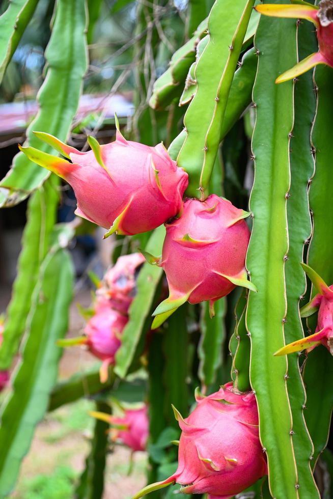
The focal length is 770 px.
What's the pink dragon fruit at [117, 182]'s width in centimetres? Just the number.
9.0
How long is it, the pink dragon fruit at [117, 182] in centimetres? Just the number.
16.0
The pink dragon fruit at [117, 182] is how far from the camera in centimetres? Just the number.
70.7
